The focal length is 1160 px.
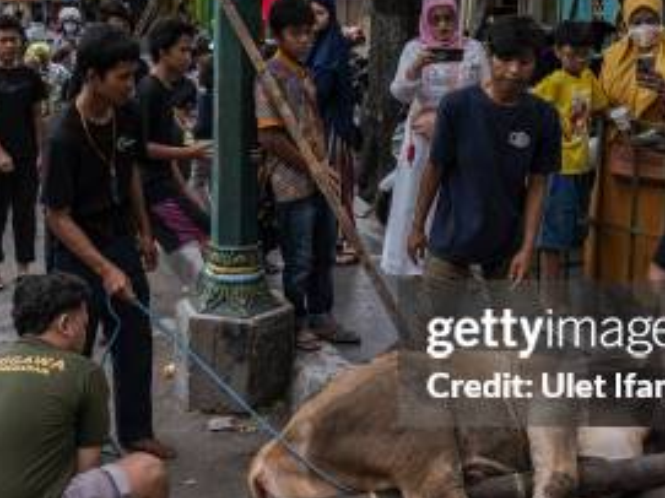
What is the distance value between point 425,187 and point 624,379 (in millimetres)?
1121

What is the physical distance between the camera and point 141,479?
3508 mm

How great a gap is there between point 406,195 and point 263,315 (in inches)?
53.9

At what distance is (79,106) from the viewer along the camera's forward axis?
4529mm

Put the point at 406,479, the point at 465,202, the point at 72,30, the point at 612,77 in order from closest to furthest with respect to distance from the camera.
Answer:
the point at 406,479
the point at 465,202
the point at 612,77
the point at 72,30

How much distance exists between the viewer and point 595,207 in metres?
6.67

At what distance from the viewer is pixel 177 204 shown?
6.56 metres

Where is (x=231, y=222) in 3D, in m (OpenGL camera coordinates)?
(-0.47, 0.13, -5.43)

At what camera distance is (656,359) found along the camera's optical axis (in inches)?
191

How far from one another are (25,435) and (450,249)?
85.7 inches

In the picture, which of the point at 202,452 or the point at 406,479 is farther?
the point at 202,452

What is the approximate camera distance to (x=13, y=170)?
725 centimetres

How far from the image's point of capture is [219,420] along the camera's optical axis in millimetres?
5380

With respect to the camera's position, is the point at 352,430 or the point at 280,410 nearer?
the point at 352,430

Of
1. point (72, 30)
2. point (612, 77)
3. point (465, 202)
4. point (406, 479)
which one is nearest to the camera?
point (406, 479)

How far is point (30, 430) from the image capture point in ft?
10.8

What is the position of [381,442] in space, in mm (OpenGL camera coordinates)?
(171, -686, -4178)

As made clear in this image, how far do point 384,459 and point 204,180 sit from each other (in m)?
5.80

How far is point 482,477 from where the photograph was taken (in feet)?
13.9

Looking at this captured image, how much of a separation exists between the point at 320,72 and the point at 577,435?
369 cm

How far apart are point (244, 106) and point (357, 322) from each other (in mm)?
1675

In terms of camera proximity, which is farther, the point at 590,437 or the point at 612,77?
the point at 612,77

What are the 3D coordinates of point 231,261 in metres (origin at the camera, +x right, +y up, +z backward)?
(-0.47, -0.06, -5.41)
